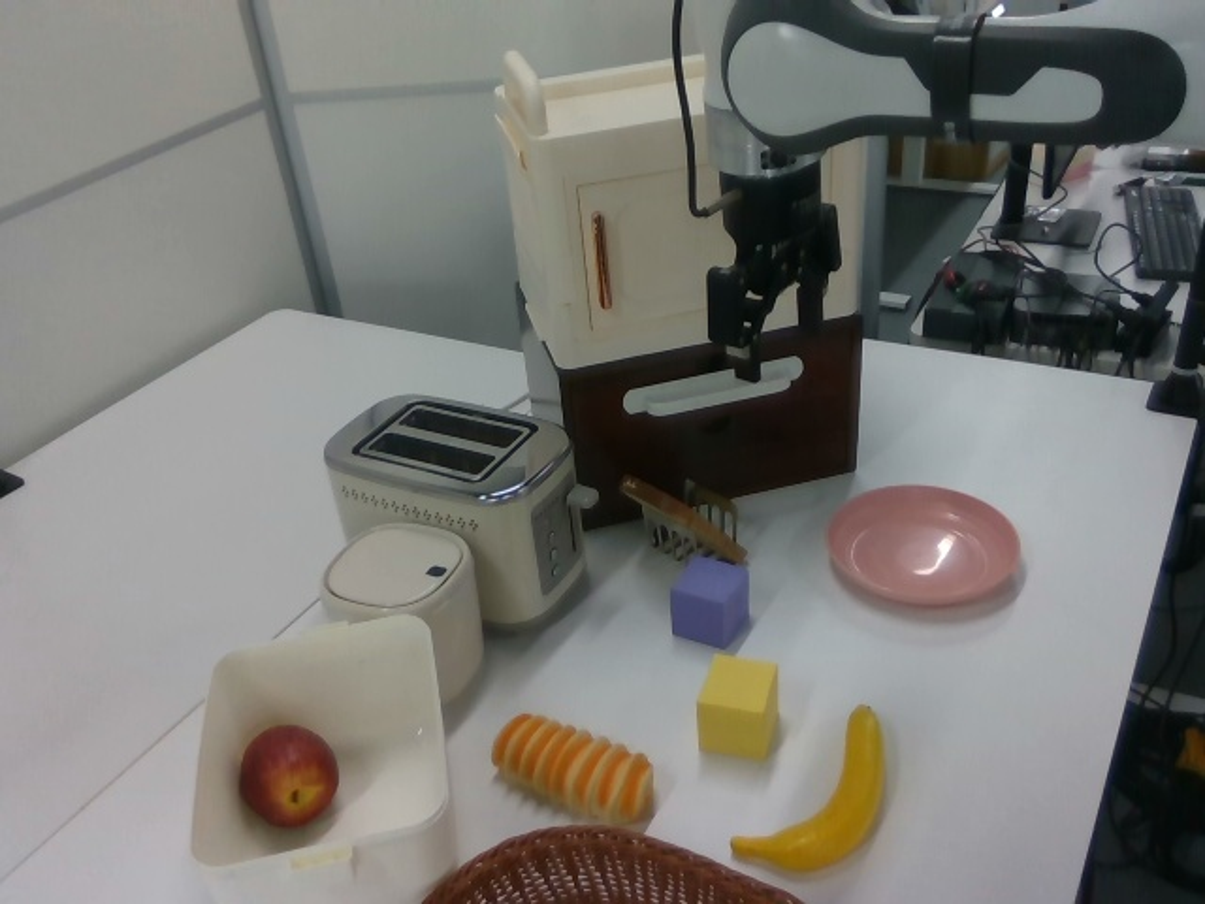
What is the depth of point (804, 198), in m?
0.84
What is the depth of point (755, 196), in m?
0.83
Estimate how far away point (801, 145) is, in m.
0.69
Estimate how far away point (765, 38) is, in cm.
65.3
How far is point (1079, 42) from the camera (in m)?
0.58
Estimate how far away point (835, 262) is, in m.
0.94
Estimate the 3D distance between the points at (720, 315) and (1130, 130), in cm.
34.3
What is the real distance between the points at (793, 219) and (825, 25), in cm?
21.2
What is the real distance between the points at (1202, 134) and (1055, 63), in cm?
8.6
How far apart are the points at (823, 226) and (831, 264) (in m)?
0.04
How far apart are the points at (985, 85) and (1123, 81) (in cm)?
6.7
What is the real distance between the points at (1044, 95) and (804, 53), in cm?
13.1
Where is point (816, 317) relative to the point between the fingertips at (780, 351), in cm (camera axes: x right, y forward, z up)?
3.2, 1.4, 3.0
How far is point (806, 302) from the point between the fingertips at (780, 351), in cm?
5.0
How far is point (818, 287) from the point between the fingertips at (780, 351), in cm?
6.1
